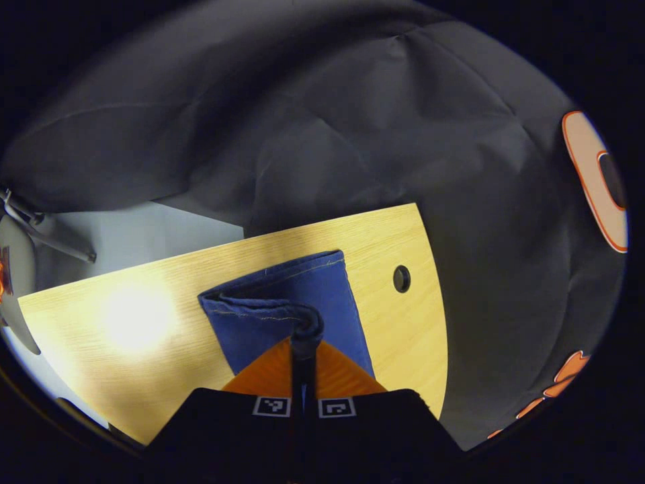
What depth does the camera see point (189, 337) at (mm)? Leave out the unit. 193
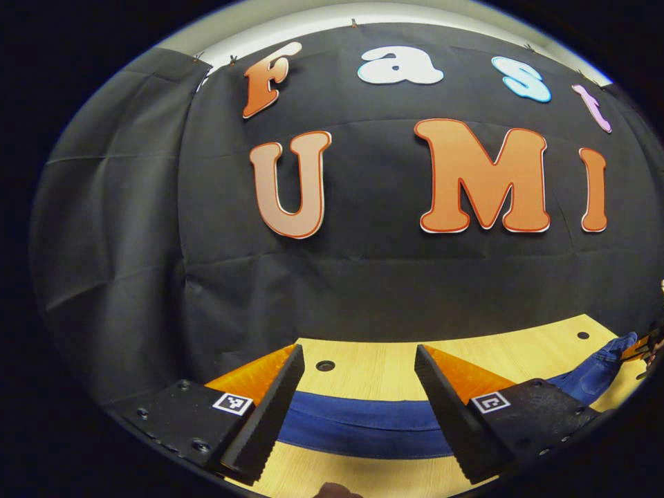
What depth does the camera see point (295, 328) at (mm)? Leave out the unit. 687
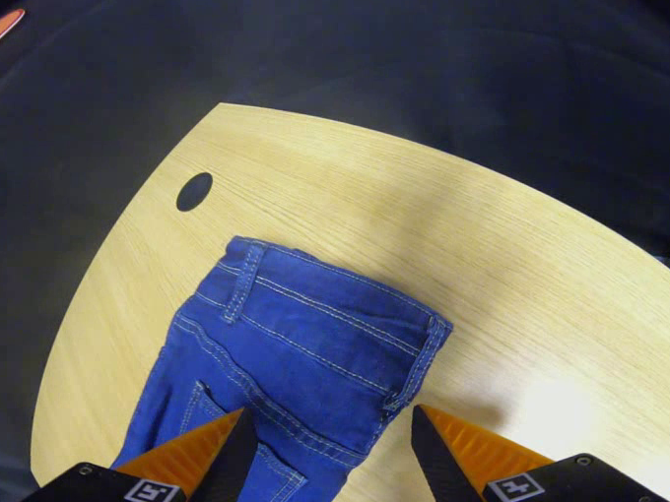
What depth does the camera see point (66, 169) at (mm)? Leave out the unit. 310
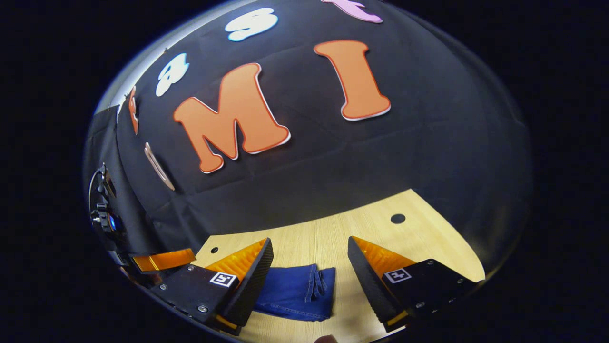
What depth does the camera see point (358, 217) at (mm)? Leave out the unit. 521
